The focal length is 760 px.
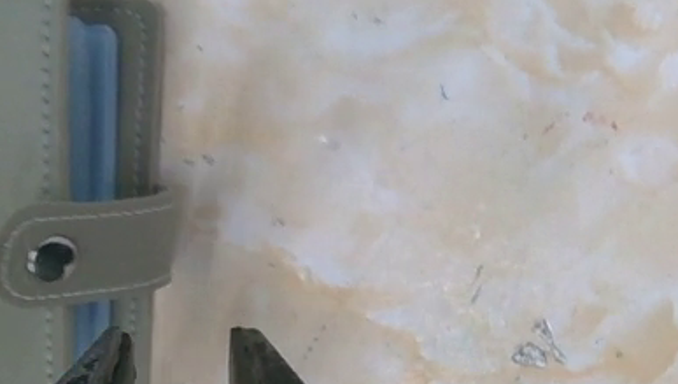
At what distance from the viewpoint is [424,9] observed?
177mm

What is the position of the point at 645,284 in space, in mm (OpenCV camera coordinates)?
(70, 22, 189)

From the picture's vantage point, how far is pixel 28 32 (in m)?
0.138

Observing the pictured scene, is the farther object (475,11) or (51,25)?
(475,11)

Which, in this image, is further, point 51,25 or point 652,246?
point 652,246

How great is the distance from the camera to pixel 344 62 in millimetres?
177

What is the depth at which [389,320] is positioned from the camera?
0.606 feet

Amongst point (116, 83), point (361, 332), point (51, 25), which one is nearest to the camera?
point (51, 25)

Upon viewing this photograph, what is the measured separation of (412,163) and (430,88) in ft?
0.057

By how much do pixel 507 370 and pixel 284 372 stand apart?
0.089 metres

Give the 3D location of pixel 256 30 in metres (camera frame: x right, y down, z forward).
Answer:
(-0.019, -0.037, 0.174)

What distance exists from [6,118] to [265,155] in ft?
0.198

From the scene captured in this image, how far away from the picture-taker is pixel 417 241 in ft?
0.600

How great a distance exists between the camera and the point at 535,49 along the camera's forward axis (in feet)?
0.591

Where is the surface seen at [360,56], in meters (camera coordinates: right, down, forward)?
(0.004, -0.030, 0.177)

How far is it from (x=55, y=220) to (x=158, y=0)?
60mm

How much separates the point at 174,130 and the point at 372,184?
0.157 feet

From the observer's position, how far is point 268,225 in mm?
179

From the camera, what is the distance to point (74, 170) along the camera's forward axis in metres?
0.146

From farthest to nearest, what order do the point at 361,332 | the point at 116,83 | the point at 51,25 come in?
1. the point at 361,332
2. the point at 116,83
3. the point at 51,25

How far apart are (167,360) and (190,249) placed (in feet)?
0.094

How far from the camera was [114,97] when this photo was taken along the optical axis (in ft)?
0.528
